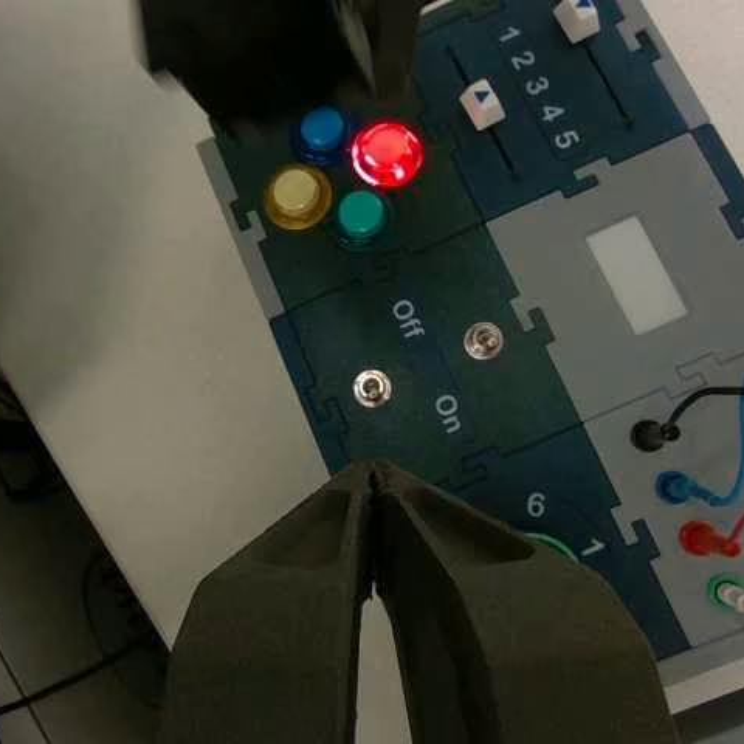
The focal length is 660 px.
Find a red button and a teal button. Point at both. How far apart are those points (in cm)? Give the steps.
Red button: at (385, 146), depth ≈ 30.2 cm
Teal button: at (363, 210), depth ≈ 29.9 cm
Offset in the image plane ≈ 3.2 cm
Depth offset = 30.2 - 29.9 = 0.3 cm
Straight-line distance = √(offset in the image plane² + depth offset²) = √(3.2² + 0.3²) = 3.2 cm
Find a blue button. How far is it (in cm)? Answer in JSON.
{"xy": [316, 132], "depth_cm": 30.8}
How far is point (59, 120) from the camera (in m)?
0.442
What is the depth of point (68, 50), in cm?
44.9
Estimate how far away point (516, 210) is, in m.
0.298
